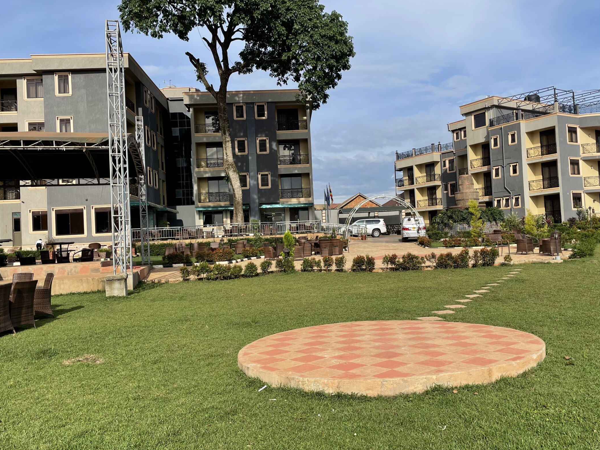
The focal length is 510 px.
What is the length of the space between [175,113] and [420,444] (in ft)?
150

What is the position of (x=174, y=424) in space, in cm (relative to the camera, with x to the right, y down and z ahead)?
(-94, 151, 388)

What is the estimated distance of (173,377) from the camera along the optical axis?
5.20m

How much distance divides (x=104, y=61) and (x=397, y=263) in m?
23.6

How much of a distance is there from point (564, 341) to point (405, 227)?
2535cm

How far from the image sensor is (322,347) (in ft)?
17.3

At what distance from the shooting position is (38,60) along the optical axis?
31248mm

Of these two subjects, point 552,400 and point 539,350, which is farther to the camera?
point 539,350

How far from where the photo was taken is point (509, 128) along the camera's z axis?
40.4 metres

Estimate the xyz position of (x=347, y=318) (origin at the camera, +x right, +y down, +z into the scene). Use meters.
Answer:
(0.76, 1.49, 8.03)

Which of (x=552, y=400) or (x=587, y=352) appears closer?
(x=552, y=400)

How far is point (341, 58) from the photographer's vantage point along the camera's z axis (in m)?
30.2

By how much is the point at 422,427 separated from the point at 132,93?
34.5m

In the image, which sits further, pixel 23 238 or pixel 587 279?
pixel 23 238

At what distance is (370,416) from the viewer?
12.2 ft

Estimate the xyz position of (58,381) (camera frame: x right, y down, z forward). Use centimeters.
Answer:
(-248, 162, 538)

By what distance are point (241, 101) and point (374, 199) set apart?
622 inches

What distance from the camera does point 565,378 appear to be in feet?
14.1

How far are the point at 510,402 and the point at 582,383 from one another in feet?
2.73

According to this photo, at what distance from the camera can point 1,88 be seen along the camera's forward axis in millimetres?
34314

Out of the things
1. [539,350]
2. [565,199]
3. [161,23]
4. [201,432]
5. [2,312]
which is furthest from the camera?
[565,199]

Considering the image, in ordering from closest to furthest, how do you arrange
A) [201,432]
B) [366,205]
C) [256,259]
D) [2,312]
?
[201,432] → [2,312] → [256,259] → [366,205]

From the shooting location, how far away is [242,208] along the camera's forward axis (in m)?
31.7
